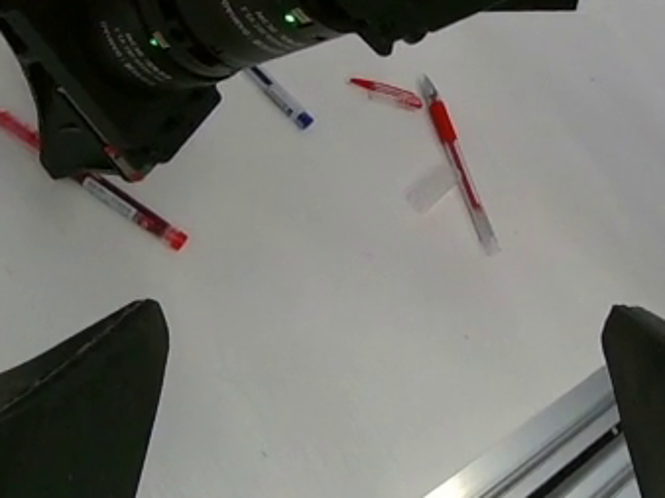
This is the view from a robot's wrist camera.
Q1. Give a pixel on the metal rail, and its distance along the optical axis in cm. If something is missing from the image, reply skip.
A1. (597,453), 46.2 cm

